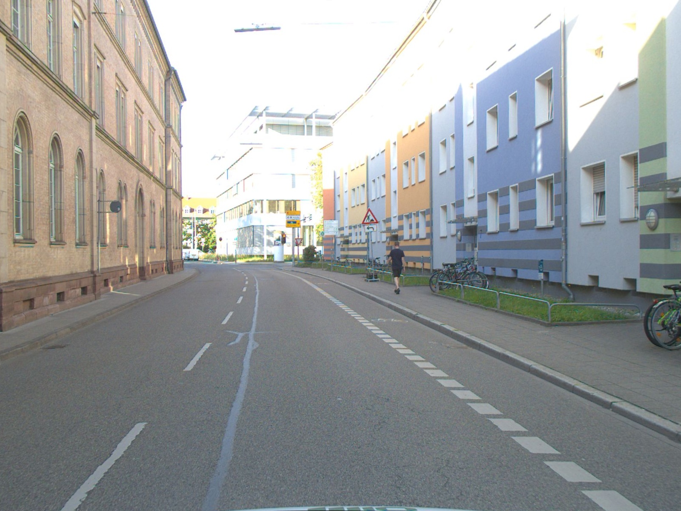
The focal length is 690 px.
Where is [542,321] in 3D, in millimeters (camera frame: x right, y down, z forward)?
(4060, 1257, 13897)

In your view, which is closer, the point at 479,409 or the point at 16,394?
the point at 479,409

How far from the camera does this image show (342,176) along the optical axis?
2290 inches

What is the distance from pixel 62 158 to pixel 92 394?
12.9 metres

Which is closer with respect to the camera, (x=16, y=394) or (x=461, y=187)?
(x=16, y=394)

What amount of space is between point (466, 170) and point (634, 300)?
13.1 m

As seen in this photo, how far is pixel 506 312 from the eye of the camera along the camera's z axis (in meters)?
16.0

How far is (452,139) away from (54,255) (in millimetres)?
17505

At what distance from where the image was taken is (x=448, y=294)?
21206 millimetres

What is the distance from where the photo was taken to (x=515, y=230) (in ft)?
71.6

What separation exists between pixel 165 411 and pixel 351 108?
161 feet

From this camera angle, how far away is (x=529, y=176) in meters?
20.5

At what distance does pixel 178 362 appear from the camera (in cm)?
1016

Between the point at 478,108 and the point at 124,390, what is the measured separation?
20246 millimetres

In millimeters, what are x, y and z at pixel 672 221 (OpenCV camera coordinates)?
(6417, -622, 13406)

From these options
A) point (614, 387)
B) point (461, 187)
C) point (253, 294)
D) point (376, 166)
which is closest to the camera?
point (614, 387)

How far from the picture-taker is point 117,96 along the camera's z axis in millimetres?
29366

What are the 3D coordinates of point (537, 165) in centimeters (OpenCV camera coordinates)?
(568, -246, 1991)

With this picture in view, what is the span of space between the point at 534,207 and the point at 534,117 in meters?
2.49

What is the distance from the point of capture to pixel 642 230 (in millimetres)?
14273

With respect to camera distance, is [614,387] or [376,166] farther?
[376,166]

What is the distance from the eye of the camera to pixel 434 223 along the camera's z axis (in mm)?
32831

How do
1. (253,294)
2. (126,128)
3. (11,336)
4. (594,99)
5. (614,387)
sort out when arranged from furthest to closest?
(126,128) > (253,294) > (594,99) > (11,336) > (614,387)
